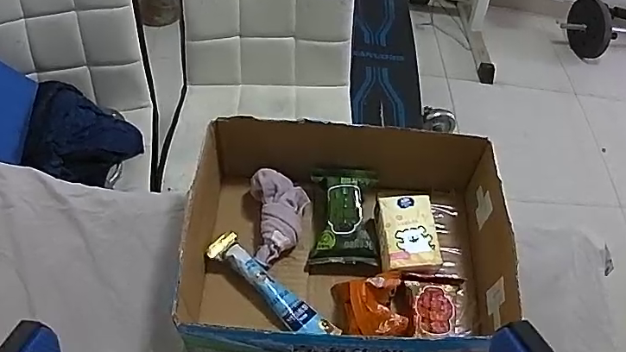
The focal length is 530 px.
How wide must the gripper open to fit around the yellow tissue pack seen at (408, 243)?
Approximately 0.068 metres.
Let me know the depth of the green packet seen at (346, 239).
Approximately 0.587 metres.
